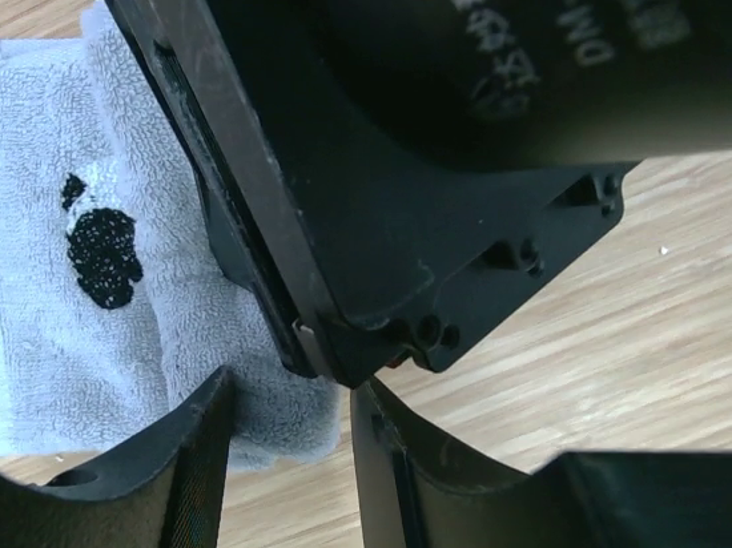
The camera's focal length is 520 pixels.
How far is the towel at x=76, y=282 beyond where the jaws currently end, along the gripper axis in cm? Approx. 2.9 cm.
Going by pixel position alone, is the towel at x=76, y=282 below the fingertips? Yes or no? No.
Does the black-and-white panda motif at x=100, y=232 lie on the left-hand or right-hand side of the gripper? Left.
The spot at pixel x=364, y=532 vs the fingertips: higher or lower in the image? Lower.
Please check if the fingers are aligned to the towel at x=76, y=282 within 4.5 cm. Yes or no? No.
